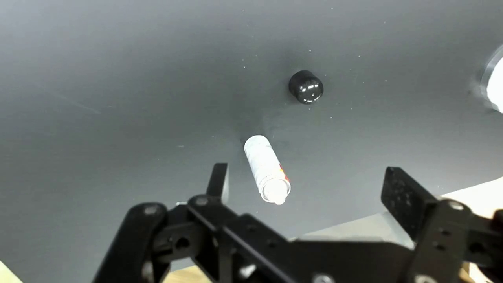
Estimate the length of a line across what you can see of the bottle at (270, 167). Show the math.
True span: about 5.1 cm
Opposite edges: (254, 176), (280, 163)
Span in pixels = sqrt((280 - 254)^2 + (176 - 163)^2) = 29 px
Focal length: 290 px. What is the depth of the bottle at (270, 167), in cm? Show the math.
Distance from the camera = focal length * true span / span in pixels = 290 * 5.1 / 29 = 51.0 cm
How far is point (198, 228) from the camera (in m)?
0.11
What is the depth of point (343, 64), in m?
0.55
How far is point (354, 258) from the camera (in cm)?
8.8
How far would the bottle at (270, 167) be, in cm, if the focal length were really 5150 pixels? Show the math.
Distance from the camera = focal length * true span / span in pixels = 5150 * 5.1 / 29 = 905.7 cm
